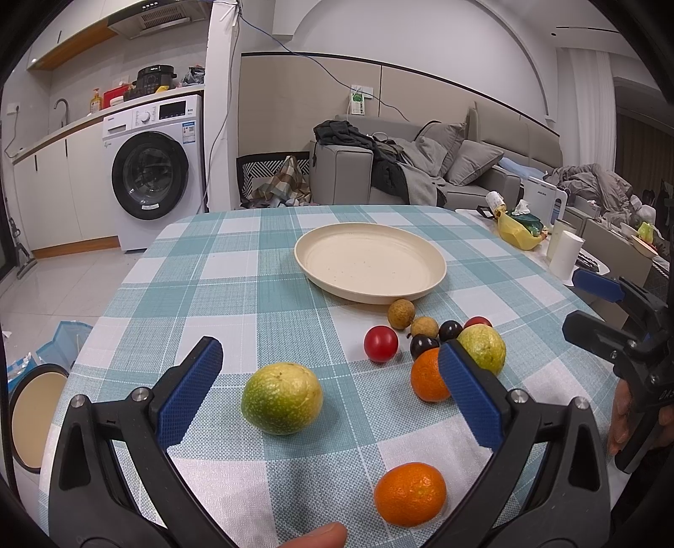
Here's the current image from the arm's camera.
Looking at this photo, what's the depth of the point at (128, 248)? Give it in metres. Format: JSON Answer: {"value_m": 1.45}
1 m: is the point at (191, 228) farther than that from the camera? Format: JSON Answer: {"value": false}
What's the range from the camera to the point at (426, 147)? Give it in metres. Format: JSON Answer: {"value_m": 1.60}
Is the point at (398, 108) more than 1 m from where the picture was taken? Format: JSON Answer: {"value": true}
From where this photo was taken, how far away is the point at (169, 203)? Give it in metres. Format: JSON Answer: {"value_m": 1.34}
